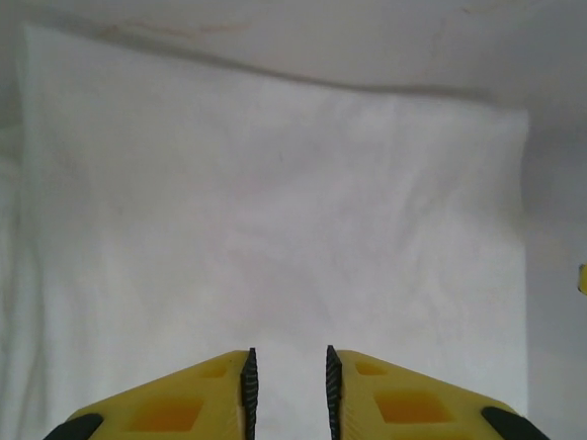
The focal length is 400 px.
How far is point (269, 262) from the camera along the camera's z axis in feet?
0.727

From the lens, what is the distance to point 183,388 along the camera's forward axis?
71 mm

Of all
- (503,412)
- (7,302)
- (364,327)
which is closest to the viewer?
(503,412)

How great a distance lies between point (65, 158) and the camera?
0.592 feet

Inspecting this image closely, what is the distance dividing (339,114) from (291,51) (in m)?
0.047

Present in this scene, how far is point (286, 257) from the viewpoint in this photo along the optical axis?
22.6 cm

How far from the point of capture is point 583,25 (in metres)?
0.374

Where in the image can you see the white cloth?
[264,202]

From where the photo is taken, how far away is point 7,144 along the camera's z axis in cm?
17.1

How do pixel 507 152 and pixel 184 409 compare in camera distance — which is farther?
pixel 507 152

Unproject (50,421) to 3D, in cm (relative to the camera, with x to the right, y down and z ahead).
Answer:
(-10.7, 8.9, 17.1)

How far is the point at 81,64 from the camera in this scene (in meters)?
0.186

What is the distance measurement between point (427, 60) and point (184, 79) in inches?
6.93

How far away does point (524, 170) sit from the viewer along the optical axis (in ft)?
1.064

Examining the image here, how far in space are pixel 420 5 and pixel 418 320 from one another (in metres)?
0.221

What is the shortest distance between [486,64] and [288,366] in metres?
0.271

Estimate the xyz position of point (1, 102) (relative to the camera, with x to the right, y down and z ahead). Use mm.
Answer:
(-129, -52, 171)

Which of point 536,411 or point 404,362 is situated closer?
point 404,362
